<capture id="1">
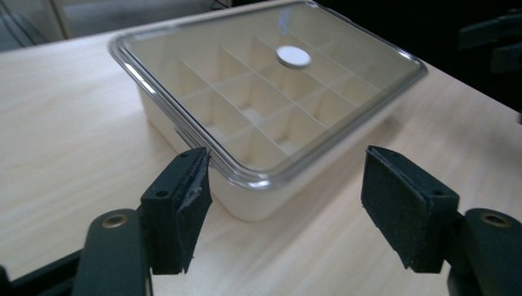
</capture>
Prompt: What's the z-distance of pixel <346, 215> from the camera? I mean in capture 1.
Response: 25.9 cm

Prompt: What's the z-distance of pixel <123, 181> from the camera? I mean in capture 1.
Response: 23.9 cm

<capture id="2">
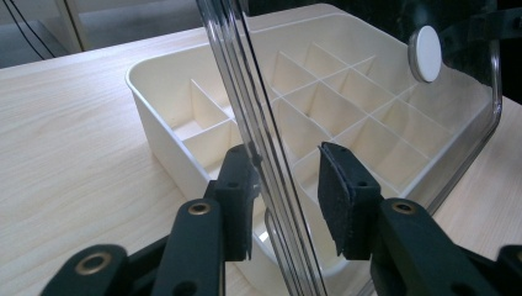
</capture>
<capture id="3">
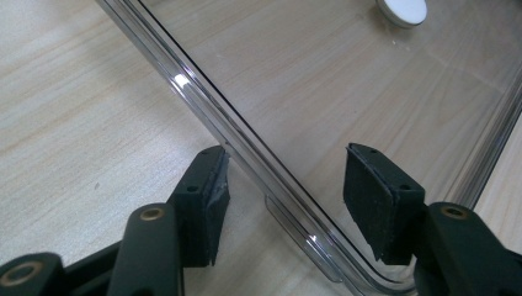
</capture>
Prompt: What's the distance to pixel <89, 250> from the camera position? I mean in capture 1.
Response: 5.8 cm

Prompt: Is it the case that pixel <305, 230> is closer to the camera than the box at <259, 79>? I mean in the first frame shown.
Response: yes

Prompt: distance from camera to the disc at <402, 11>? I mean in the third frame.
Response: 17.4 cm

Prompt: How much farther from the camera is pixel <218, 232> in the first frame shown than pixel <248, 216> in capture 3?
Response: 11.5 cm

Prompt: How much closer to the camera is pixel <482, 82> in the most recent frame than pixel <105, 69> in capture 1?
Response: 14.8 cm

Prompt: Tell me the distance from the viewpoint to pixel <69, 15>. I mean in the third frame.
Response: 12.3 cm

